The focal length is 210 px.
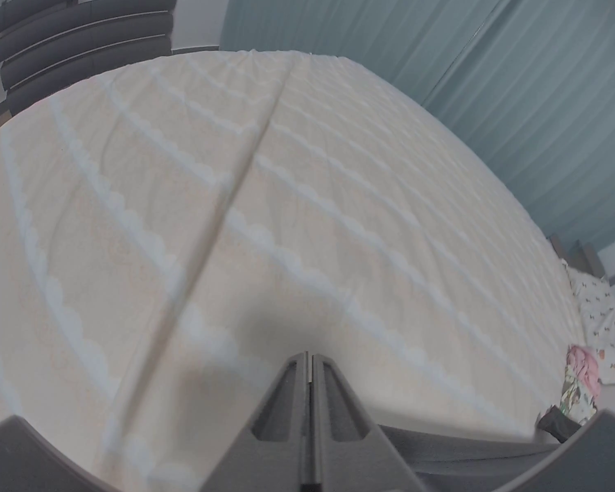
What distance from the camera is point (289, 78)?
14.88 inches

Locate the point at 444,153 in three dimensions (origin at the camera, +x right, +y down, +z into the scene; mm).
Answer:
(378, -259, 500)

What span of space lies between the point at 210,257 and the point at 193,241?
0.018m

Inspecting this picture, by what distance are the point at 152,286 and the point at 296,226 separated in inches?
4.65

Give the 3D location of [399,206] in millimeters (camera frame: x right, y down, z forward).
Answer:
(117, -51, 257)

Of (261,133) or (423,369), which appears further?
(261,133)

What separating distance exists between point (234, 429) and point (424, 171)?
443 mm

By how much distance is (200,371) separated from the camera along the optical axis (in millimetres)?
101

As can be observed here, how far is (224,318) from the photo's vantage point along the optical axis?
4.83 inches

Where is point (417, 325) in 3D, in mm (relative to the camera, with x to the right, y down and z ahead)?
(101, 72, 175)

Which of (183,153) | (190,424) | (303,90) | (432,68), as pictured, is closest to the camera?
(190,424)

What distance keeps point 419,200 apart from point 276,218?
0.738ft

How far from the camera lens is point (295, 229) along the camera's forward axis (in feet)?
0.587

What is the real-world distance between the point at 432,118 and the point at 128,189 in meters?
1.045

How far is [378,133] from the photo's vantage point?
14.54 inches

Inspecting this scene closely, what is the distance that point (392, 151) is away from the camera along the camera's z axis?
1.129 feet

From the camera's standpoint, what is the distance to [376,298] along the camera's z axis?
173 mm

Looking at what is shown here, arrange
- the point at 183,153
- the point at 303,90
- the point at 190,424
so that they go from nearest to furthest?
the point at 190,424
the point at 183,153
the point at 303,90

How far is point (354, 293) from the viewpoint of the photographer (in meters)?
0.167

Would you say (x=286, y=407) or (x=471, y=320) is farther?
(x=471, y=320)

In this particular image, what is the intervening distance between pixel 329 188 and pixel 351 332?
0.147 m

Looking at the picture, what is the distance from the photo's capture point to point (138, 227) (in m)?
0.131

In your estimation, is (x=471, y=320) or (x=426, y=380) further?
(x=471, y=320)
